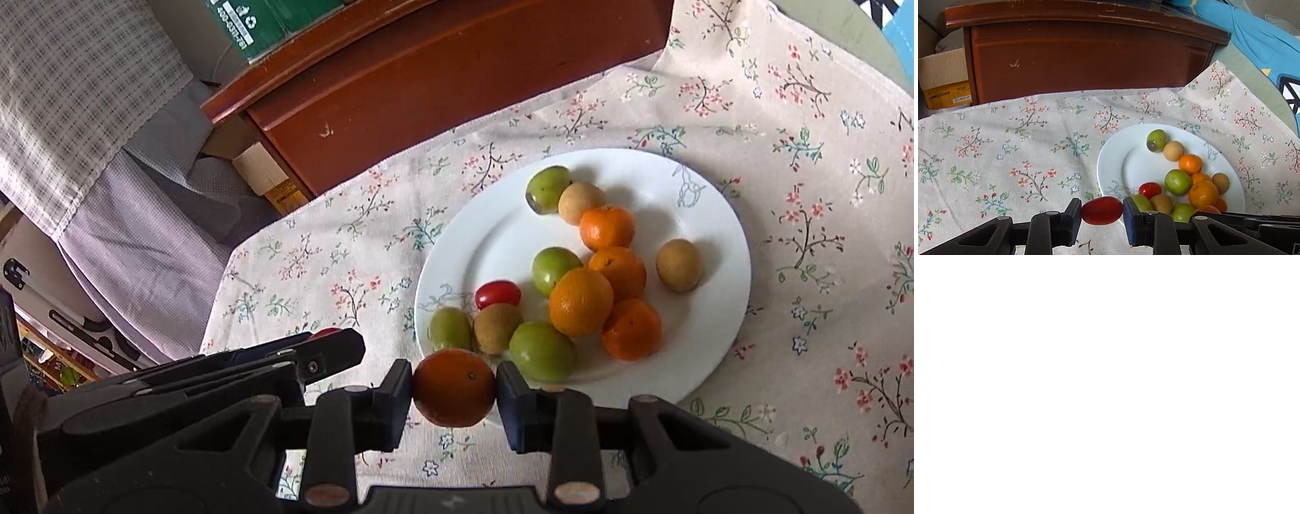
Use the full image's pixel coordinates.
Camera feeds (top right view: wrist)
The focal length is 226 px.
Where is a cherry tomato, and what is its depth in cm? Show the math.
Position in the image: (1101, 210)
Edge pixels: (1102, 196), (1102, 225)
Span in the image = 225 - 196 = 29 px
Real span ~ 1.9 cm
Distance from the camera = focal length * real span / span in the image = 226 * 1.9 / 29 = 14.8 cm
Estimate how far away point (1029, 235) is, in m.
0.08
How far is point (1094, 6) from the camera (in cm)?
25.7
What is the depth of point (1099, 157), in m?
0.27
